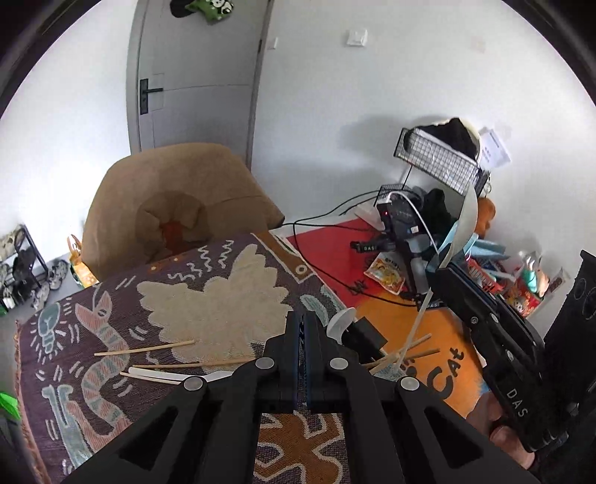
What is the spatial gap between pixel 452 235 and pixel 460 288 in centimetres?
42.0

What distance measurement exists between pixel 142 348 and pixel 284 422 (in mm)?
239

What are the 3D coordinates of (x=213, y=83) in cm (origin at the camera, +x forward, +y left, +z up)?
(104.9, 54.0, 110.5)

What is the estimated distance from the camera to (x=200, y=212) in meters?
0.535

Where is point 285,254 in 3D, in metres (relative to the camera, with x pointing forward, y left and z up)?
(0.473, 0.028, 0.010)

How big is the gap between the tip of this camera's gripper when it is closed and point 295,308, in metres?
0.259

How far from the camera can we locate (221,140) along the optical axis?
1.383 metres

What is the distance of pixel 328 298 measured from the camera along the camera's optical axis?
0.404m

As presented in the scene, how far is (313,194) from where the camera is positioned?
3.780 ft

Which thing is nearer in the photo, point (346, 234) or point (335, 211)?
point (346, 234)

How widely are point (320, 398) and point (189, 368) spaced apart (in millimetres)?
288

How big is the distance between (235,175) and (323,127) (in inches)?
24.81

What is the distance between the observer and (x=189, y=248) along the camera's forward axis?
0.565m

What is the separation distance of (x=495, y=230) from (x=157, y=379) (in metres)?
0.847

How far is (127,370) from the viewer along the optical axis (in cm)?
24.1

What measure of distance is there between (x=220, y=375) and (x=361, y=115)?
0.928 m

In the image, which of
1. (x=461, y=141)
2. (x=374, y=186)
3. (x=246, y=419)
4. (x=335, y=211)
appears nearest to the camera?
(x=246, y=419)

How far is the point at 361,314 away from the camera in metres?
0.402

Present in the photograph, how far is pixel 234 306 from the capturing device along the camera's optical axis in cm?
36.7

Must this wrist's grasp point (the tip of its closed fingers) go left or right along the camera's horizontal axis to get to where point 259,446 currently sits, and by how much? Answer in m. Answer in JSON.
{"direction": "left", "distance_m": 0.051}

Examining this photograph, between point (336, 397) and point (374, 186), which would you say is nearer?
point (336, 397)

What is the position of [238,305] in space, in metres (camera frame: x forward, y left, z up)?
(0.371, 0.102, -0.077)

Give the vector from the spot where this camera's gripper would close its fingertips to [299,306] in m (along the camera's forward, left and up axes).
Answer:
(0.258, 0.000, -0.047)

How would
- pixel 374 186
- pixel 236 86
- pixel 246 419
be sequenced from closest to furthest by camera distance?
1. pixel 246 419
2. pixel 374 186
3. pixel 236 86

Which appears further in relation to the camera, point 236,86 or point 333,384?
point 236,86

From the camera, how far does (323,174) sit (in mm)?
1035

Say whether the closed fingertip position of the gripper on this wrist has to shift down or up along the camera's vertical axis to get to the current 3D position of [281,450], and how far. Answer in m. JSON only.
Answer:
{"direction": "down", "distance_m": 0.210}
